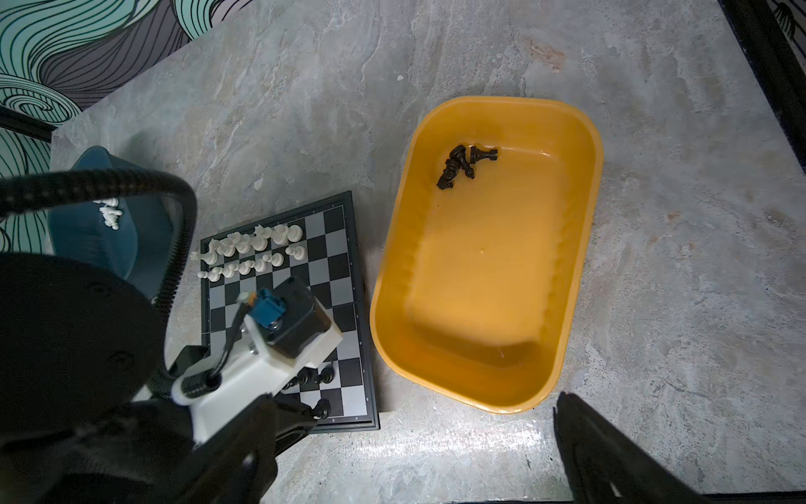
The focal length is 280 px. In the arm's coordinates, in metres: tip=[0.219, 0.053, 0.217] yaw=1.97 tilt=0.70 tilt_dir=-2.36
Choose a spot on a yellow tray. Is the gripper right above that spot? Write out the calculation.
Yellow tray: at (474, 300)
Where the gripper would land: (474, 335)
Offset right in the picture ≈ 0.002 m
Offset up in the picture ≈ 0.034 m
Picture right, in the arm's axes = (cos(yaw), sin(yaw)) = (cos(1.97), sin(1.97)) = (-0.389, 0.921)
Picture up, in the arm's axes = (-sin(yaw), cos(yaw)) = (-0.921, -0.389)
Move = offset right · picture right + offset up · picture up = 0.002 · (-0.389, 0.921) + 0.034 · (-0.921, -0.389) = (-0.032, -0.011) m
Target = tip + move = (0.219, 0.053) + (-0.032, -0.011) = (0.187, 0.042) m
Length of the move = √((-0.032)² + (-0.011)²) = 0.034 m
Lined up (within 0.02 m)? 0.034 ≥ 0.02, so no
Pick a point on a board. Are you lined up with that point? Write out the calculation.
Board: at (328, 270)
Where the gripper would land: (474, 335)
Offset right in the picture ≈ -0.165 m
Offset up in the picture ≈ 0.067 m
Picture right, in the arm's axes = (cos(yaw), sin(yaw)) = (cos(1.97), sin(1.97)) = (-0.389, 0.921)
Picture up, in the arm's axes = (-sin(yaw), cos(yaw)) = (-0.921, -0.389)
Move = offset right · picture right + offset up · picture up = -0.165 · (-0.389, 0.921) + 0.067 · (-0.921, -0.389) = (0.002, -0.178) m
Target = tip + move = (0.219, 0.053) + (0.002, -0.178) = (0.221, -0.125) m
Length of the move = √(0.002² + (-0.178)²) = 0.178 m
Lined up (within 0.02 m)? 0.178 ≥ 0.02, so no
